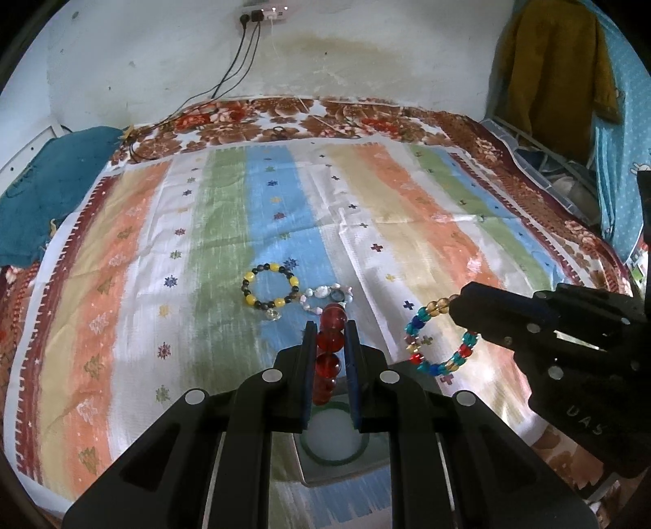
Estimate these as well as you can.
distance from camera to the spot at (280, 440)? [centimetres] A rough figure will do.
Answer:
It's roughly 21 centimetres from the lens.
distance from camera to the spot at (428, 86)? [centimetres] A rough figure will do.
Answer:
It's roughly 86 centimetres from the lens.
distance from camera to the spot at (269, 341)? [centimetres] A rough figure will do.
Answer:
It's roughly 28 centimetres from the lens.
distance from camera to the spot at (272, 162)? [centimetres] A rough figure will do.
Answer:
It's roughly 57 centimetres from the lens.
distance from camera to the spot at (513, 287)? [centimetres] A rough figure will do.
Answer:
It's roughly 39 centimetres from the lens.
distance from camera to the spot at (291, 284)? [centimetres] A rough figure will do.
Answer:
It's roughly 34 centimetres from the lens.
